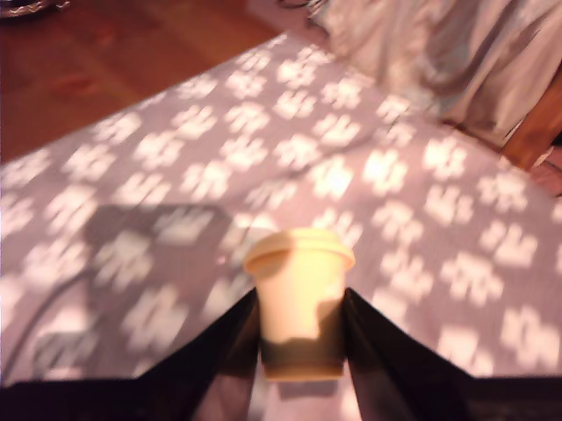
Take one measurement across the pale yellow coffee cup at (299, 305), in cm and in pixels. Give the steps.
Physical size ≈ 4.3 cm
Edges: (299, 229), (299, 380)
Apparent size = 380 - 229 = 151 px
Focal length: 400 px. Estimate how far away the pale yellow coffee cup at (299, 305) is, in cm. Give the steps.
Depth = focal length * physical size / apparent size = 400 * 4.3 / 151 = 11.4 cm
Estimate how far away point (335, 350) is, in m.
0.11
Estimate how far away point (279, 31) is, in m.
0.41
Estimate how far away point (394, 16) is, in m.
0.48
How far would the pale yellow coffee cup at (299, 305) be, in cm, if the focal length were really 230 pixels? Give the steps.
Depth = focal length * physical size / apparent size = 230 * 4.3 / 151 = 6.5 cm
